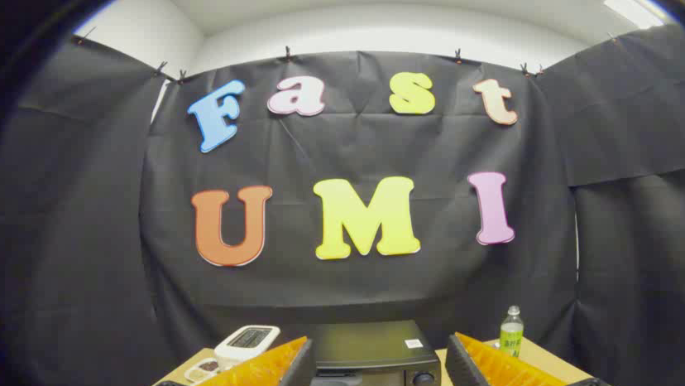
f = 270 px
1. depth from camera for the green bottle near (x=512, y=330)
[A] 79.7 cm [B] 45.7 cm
[B] 45.7 cm
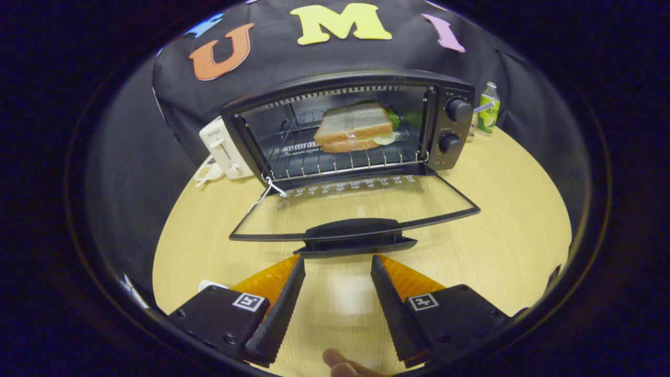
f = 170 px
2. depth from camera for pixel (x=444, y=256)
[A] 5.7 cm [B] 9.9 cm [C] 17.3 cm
[C] 17.3 cm
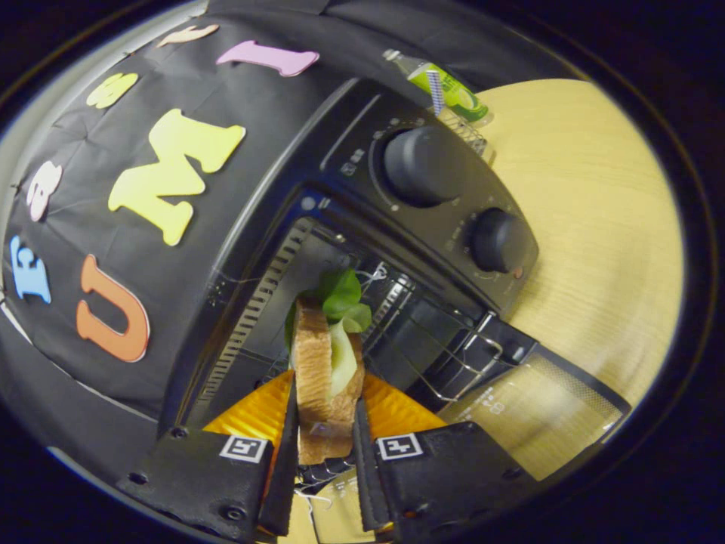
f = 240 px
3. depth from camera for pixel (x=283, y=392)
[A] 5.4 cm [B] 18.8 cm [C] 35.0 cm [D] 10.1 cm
[D] 10.1 cm
